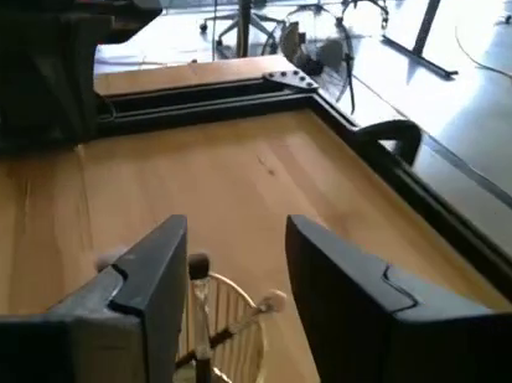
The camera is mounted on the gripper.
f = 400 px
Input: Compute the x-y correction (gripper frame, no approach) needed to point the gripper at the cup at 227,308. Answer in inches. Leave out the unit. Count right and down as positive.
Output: 0.3, 6.0
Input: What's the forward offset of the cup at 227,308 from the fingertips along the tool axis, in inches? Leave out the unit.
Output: 5.8
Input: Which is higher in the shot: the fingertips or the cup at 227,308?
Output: the fingertips
